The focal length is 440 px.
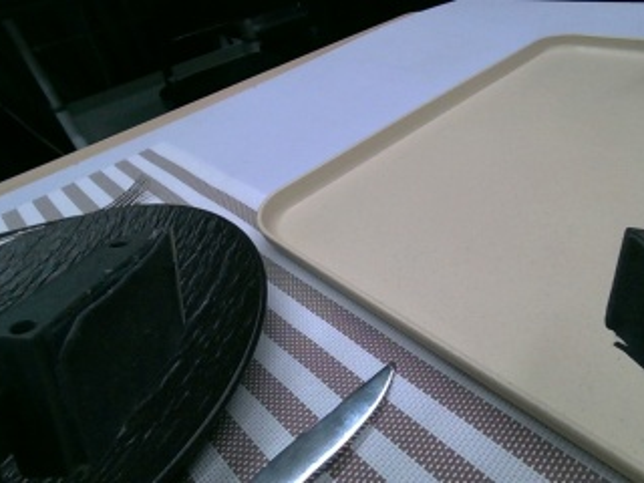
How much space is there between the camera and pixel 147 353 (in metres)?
0.08

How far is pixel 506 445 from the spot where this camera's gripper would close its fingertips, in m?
0.08

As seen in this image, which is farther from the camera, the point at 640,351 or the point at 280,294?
the point at 280,294

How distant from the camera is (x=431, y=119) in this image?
1.117ft

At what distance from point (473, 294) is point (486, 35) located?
432 mm

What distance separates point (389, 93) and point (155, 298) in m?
0.37

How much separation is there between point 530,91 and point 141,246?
367 mm

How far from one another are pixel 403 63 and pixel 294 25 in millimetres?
912

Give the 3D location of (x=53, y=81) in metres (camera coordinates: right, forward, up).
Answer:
(-0.851, 1.472, 0.511)

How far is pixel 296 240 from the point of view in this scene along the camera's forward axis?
0.824 ft

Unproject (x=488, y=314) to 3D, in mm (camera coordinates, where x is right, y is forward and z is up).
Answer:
(72, 184, -32)

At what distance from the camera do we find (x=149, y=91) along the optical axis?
1.60m

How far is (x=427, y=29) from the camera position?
569 mm

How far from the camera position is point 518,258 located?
0.677ft

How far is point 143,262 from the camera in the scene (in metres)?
0.08

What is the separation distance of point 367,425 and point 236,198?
0.20m

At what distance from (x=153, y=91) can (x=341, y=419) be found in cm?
167.2

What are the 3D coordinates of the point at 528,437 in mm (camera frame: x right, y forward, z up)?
(70, 142, -67)

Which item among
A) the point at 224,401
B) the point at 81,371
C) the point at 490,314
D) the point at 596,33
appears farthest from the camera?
the point at 596,33

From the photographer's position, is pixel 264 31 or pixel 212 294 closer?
pixel 212 294

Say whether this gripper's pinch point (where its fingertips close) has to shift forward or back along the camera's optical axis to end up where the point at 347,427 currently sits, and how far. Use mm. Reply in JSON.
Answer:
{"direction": "forward", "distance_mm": 47}

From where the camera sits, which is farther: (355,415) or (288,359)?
(288,359)

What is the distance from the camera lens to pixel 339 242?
0.797 feet

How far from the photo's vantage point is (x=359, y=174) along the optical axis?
298 millimetres

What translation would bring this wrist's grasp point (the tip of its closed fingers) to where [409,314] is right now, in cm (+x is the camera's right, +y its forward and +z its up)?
(1.9, 8.1, -2.5)

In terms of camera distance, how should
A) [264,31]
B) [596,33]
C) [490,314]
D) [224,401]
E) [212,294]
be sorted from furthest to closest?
1. [264,31]
2. [596,33]
3. [212,294]
4. [490,314]
5. [224,401]

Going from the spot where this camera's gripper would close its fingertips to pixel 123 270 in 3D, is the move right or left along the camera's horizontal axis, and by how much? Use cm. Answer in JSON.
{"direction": "left", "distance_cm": 5.4}
